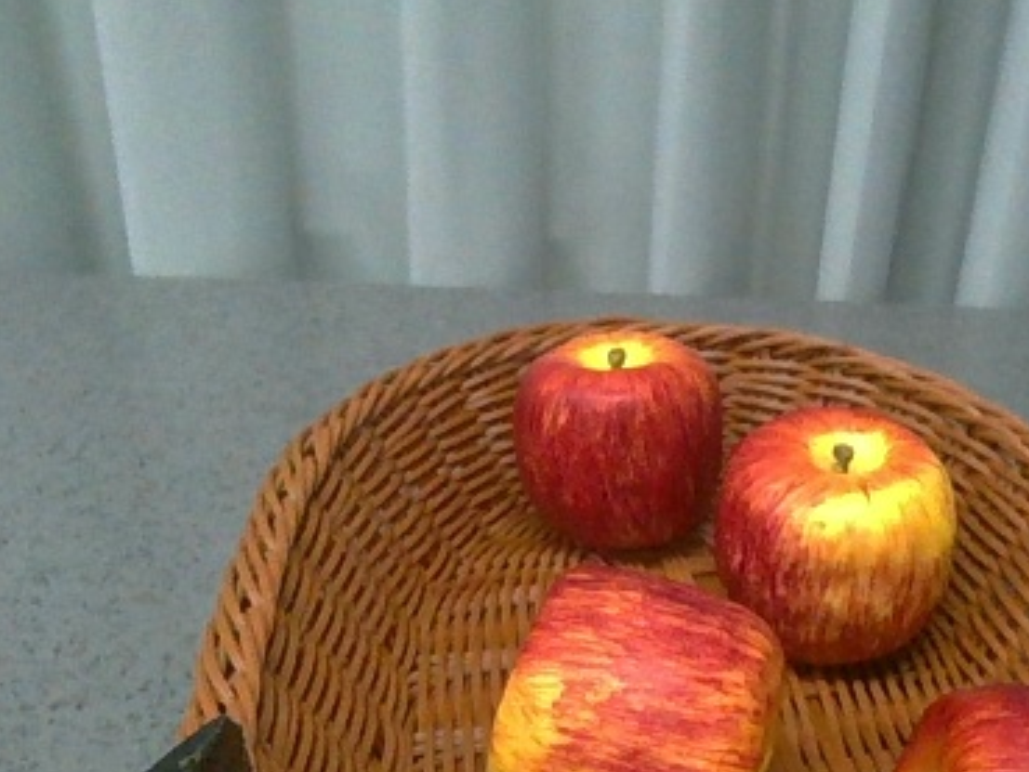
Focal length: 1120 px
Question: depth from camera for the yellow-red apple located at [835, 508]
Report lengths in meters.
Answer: 0.30 meters

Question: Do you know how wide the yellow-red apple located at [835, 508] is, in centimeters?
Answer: 7 centimeters

